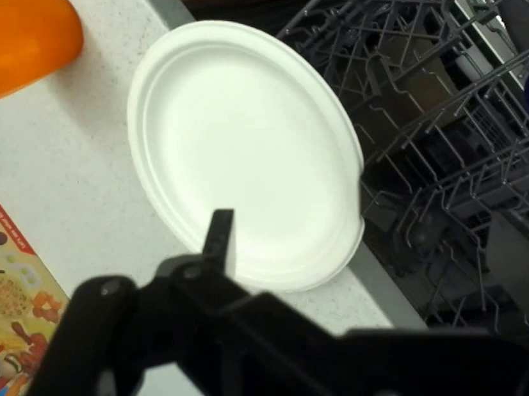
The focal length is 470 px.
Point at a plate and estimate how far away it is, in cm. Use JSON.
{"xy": [243, 142], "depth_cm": 29.4}
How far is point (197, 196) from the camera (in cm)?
33.9
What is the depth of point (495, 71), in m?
0.45
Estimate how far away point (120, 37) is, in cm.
32.0
